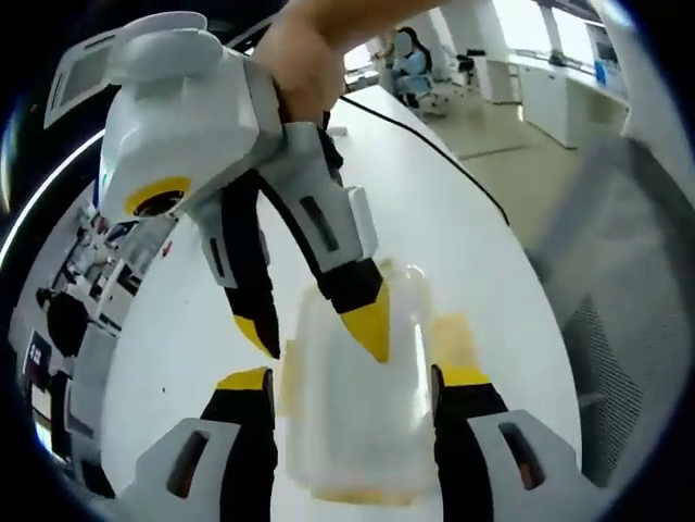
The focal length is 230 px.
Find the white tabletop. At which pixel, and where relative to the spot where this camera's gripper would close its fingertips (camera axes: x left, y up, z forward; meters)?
[456, 228], offset (-0.137, 0.093, 0.153)

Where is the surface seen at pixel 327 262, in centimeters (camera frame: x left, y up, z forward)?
(1.2, 0.0, 10.8)

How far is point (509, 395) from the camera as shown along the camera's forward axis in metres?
0.141

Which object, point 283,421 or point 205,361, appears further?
point 205,361

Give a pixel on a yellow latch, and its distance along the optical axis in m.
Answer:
[454,335], 0.198 m

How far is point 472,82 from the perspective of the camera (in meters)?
2.682

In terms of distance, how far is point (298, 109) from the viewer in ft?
0.276

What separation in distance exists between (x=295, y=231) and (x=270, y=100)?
0.060 metres

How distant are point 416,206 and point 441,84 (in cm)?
527.1

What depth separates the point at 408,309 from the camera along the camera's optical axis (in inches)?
9.23

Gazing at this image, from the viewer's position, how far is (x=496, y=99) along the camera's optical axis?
221.3 centimetres

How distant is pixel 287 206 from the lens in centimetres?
9.9

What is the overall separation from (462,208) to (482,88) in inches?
143.73

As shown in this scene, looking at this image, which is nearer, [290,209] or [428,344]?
[290,209]

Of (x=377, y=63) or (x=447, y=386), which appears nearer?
(x=447, y=386)

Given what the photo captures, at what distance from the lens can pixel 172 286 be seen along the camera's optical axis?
498 millimetres

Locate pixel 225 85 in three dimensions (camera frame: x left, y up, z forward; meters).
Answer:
(0.040, 0.055, 0.048)

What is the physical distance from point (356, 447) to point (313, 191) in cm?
21.0

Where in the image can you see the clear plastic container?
(364, 402)

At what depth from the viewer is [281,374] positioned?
0.774 ft

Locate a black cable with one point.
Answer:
[434, 147]
